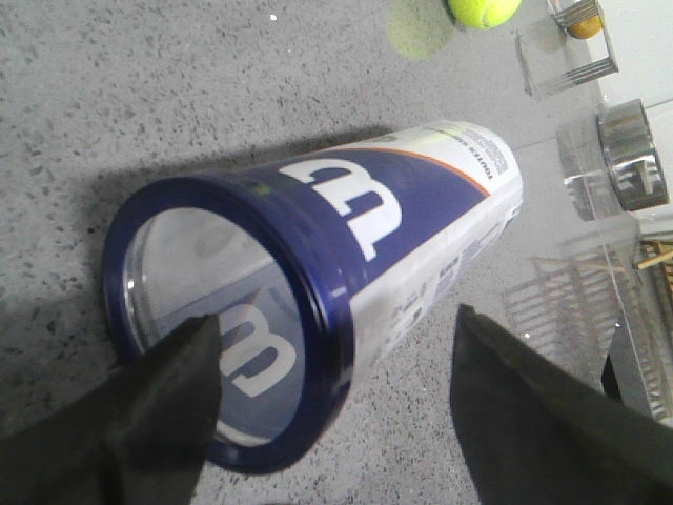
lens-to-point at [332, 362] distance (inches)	4
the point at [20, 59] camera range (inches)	6
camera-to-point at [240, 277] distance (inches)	7
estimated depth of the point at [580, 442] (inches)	3
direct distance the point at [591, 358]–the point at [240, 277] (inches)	22
